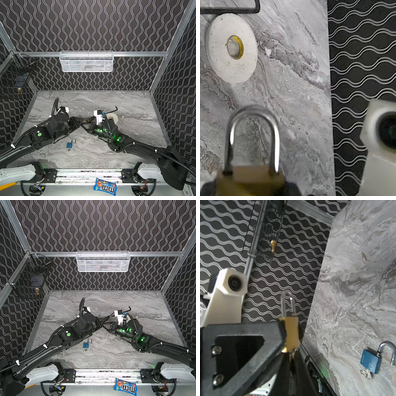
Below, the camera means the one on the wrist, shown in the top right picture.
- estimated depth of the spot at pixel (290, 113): 57.4 cm.
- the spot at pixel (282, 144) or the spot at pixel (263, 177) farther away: The spot at pixel (282, 144).
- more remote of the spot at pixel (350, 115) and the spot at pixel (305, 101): The spot at pixel (350, 115).
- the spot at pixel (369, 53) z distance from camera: 76.5 cm.
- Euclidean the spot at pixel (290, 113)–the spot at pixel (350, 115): 25.5 cm.
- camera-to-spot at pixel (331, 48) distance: 84.0 cm.
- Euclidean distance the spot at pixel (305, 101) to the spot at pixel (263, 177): 54.1 cm.
